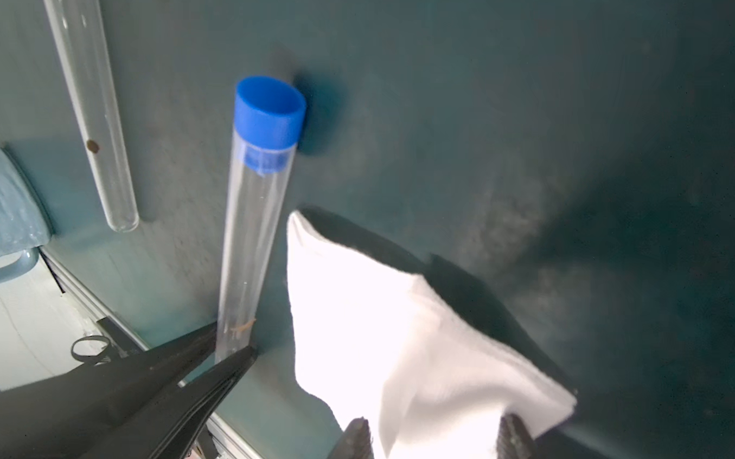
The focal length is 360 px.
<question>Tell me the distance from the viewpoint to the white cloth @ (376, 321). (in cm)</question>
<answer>Maybe 11.0 cm.</answer>
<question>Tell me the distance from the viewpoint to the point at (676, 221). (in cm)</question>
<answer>Maybe 5.2 cm.</answer>
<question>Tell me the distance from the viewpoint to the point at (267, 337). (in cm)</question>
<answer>Maybe 18.2 cm.</answer>
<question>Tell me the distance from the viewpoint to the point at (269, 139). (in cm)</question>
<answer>Maybe 10.1 cm.</answer>
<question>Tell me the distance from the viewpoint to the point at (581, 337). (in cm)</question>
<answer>Maybe 7.0 cm.</answer>
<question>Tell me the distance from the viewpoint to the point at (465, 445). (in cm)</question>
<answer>Maybe 10.1 cm.</answer>
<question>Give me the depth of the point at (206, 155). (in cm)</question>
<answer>The depth is 15.2 cm.</answer>
